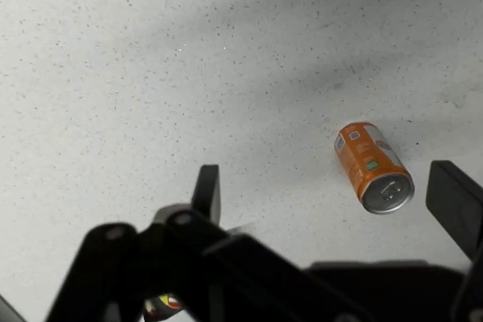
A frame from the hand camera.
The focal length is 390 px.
length (the can):
10.4 cm
breadth of the can:
5.5 cm
camera range to the can:
40.0 cm
